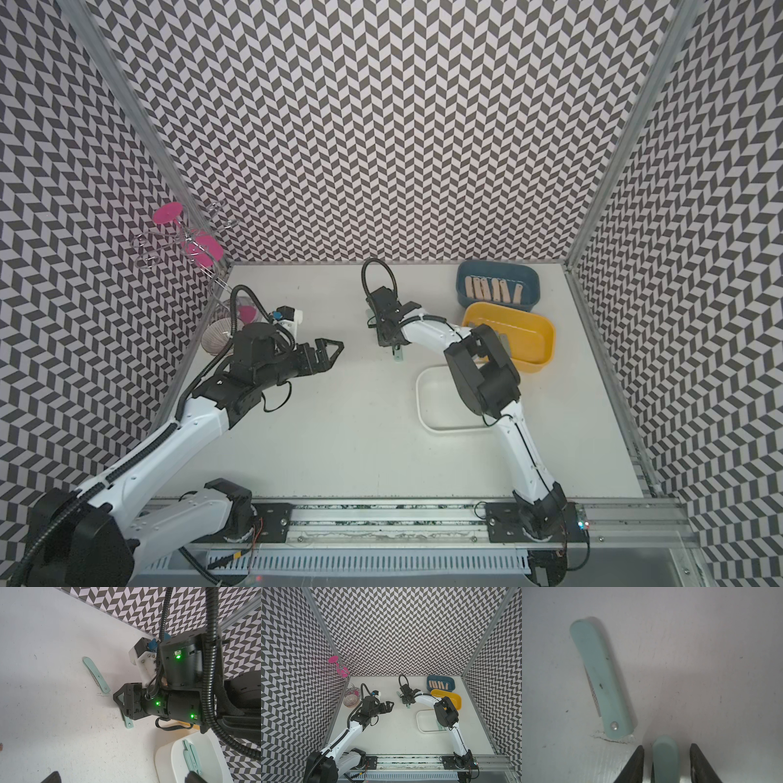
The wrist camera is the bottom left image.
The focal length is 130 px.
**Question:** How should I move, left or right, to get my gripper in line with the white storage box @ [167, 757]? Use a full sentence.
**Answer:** Relative to the gripper, the white storage box @ [167, 757] is on the right.

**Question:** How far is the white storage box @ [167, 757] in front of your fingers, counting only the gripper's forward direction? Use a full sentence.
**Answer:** Along where the gripper points, the separation between its tips and the white storage box @ [167, 757] is 161 millimeters.

